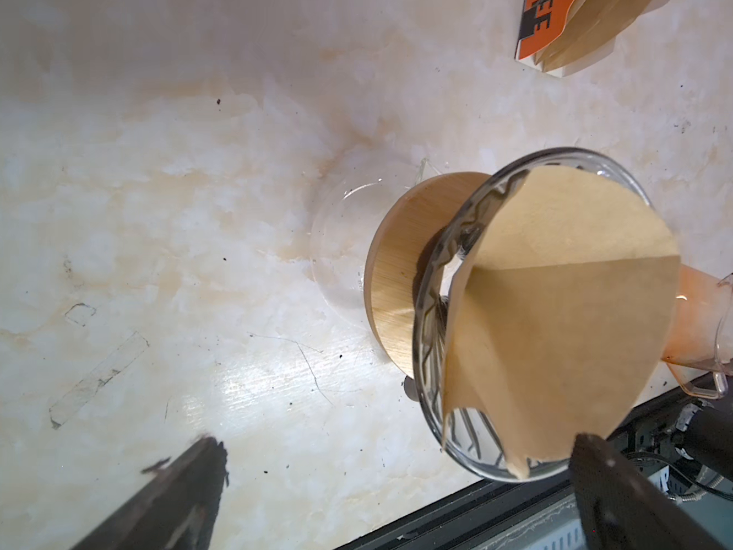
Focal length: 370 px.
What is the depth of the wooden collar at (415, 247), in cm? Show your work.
True span ≈ 7.7 cm
Edges: (378, 342), (444, 174)
Span in pixels = sqrt((444 - 378)^2 + (342 - 174)^2) = 180 px
Distance from the camera = focal length * true span / span in pixels = 370 * 7.7 / 180 = 15.8 cm
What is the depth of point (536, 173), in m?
0.113
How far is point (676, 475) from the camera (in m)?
0.465
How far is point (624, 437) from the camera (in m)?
0.428
